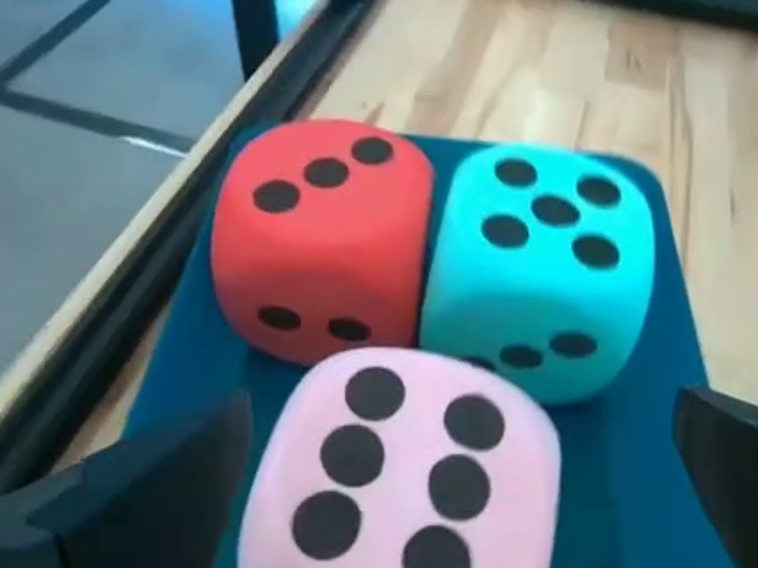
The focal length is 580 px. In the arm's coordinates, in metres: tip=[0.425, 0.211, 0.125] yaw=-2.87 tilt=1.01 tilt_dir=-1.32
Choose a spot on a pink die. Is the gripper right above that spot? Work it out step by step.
Pink die: pixel (401, 519)
Where the gripper would land: (453, 503)
Gap right in the picture ≈ -0.014 m
Gap up in the picture ≈ -0.004 m
Picture right, in the arm's axes = (cos(yaw), sin(yaw)) = (cos(-2.87), sin(-2.87)) = (-0.963, -0.268)
Picture up, in the arm's axes = (-sin(yaw), cos(yaw)) = (0.268, -0.963)
Move = gap right × picture right + gap up × picture up = -0.014 × (-0.963, -0.268) + (-0.004) × (0.268, -0.963) = (0.012, 0.008) m
Target = tip + move = (0.425, 0.211) + (0.012, 0.008) = (0.437, 0.219) m
Distance to move = √(0.012² + 0.008²) = 0.014 m
Lined up (within 0.02 m)? 0.014 < 0.02, so yes
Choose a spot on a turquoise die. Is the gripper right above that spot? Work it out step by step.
Turquoise die: pixel (543, 266)
Where the gripper would land: (453, 503)
Gap right in the picture ≈ 0.034 m
Gap up in the picture ≈ 0.081 m
Picture right, in the arm's axes = (cos(yaw), sin(yaw)) = (cos(-2.87), sin(-2.87)) = (-0.963, -0.268)
Picture up, in the arm's axes = (-sin(yaw), cos(yaw)) = (0.268, -0.963)
Move = gap right × picture right + gap up × picture up = 0.034 × (-0.963, -0.268) + 0.081 × (0.268, -0.963) = (-0.011, -0.087) m
Target = tip + move = (0.425, 0.211) + (-0.011, -0.087) = (0.414, 0.124) m
Distance to move = √((-0.011)² + (-0.087)²) = 0.088 m
Lined up (within 0.02 m)? 0.088 ≥ 0.02, so no
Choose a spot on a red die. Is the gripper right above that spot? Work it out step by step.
Red die: pixel (321, 216)
Where the gripper would land: (453, 503)
Gap right in the picture ≈ -0.043 m
Gap up in the picture ≈ 0.099 m
Picture right, in the arm's axes = (cos(yaw), sin(yaw)) = (cos(-2.87), sin(-2.87)) = (-0.963, -0.268)
Picture up, in the arm's axes = (-sin(yaw), cos(yaw)) = (0.268, -0.963)
Move = gap right × picture right + gap up × picture up = -0.043 × (-0.963, -0.268) + 0.099 × (0.268, -0.963) = (0.068, -0.084) m
Target = tip + move = (0.425, 0.211) + (0.068, -0.084) = (0.493, 0.127) m
Distance to move = √(0.068² + (-0.084)²) = 0.108 m
Lined up (within 0.02 m)? 0.108 ≥ 0.02, so no
